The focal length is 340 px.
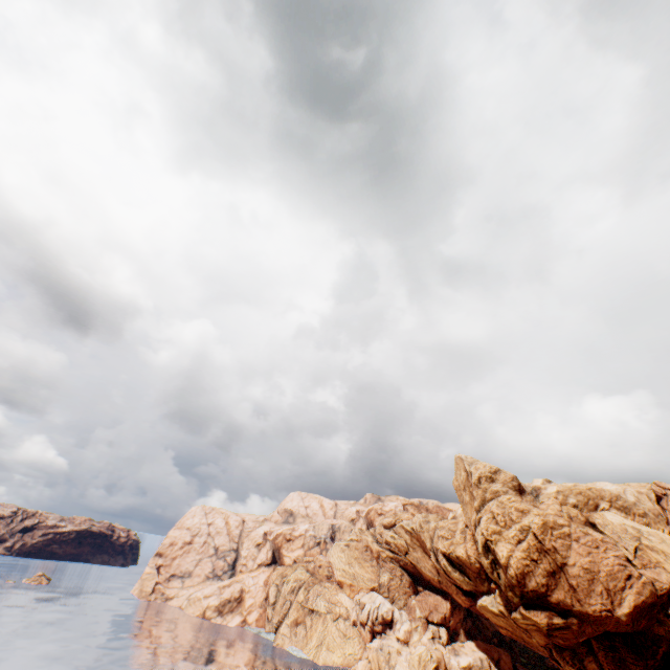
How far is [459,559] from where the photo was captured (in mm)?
72250

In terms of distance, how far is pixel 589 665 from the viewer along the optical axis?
51312mm

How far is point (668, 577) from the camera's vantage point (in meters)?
49.5

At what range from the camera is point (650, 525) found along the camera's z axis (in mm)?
59844

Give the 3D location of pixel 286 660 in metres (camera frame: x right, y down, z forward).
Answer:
(-10.65, 71.14, 73.31)

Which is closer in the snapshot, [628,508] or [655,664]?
[655,664]

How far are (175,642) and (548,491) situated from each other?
275 ft

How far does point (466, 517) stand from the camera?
236 feet

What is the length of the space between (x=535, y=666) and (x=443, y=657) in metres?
26.6

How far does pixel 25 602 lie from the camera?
78562 mm

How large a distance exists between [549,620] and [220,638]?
7222 cm

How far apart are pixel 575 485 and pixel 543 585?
2371 centimetres

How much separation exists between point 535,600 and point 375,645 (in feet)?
146

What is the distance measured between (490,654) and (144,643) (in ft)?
241

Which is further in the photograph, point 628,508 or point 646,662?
point 628,508

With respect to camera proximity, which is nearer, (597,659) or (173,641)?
(597,659)

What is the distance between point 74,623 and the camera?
7150 cm

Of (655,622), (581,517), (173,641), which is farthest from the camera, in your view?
(173,641)

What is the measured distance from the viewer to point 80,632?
67125mm

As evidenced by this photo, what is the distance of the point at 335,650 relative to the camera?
78188 millimetres

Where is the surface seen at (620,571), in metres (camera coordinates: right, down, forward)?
(40.85, 33.80, 47.97)

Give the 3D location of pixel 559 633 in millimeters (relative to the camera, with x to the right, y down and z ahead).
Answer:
(32971, 43884, 49188)

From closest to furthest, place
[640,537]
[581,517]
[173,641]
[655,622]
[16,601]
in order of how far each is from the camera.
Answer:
[655,622]
[640,537]
[581,517]
[173,641]
[16,601]
